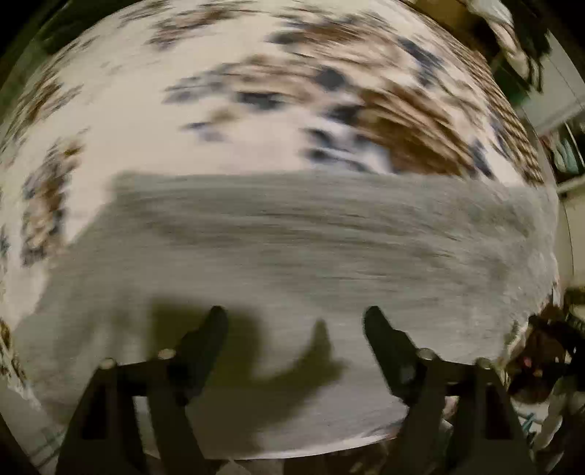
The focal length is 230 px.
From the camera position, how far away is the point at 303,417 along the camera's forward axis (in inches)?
5.49

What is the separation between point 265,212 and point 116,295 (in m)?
0.136

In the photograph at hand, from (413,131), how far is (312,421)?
28.5 centimetres

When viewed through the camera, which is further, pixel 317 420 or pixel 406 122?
pixel 406 122

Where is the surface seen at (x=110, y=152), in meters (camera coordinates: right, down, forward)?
(-0.185, -0.096, 0.156)

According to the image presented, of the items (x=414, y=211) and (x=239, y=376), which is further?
(x=414, y=211)

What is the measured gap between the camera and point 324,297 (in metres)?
0.150

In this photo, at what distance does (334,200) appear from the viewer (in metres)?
0.166

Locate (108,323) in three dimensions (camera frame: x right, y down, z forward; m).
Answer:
(-0.149, 0.061, 0.127)

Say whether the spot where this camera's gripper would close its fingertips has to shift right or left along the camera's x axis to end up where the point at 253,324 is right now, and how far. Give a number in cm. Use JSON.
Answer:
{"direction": "left", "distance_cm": 2.6}

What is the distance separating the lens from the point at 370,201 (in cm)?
16.8

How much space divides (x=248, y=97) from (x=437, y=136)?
203 millimetres

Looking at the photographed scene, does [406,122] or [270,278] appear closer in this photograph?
[270,278]

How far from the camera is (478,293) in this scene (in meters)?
0.167

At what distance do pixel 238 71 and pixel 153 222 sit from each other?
0.582 feet

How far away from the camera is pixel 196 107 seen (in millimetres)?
169

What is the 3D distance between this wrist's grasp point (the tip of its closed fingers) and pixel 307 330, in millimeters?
30

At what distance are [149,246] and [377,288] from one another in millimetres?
173

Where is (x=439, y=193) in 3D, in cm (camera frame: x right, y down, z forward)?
(13.9, -5.2, 17.6)

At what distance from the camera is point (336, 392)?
146 millimetres

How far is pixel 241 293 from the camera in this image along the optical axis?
0.146 m

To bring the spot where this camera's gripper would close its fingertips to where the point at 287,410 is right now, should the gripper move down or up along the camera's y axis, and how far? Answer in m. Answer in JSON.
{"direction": "down", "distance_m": 0.090}

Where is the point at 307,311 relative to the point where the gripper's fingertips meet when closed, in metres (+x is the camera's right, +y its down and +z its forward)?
(0.010, 0.009, 0.017)

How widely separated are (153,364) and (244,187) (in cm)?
13.3

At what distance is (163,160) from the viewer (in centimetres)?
15.9
